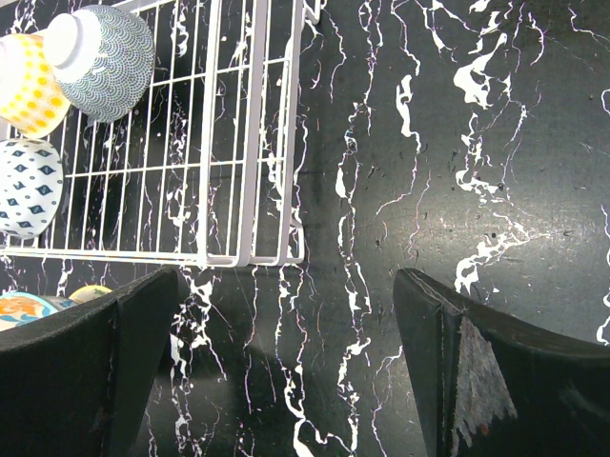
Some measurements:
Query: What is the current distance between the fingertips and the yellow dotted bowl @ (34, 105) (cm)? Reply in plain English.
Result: The fingertips are 40.5cm from the yellow dotted bowl @ (34, 105).
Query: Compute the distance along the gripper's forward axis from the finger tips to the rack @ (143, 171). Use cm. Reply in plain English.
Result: 24.2cm ahead.
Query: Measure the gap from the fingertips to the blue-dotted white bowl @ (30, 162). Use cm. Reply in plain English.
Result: Something like 37.9cm.
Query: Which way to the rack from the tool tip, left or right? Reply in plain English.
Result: Left, that's it.
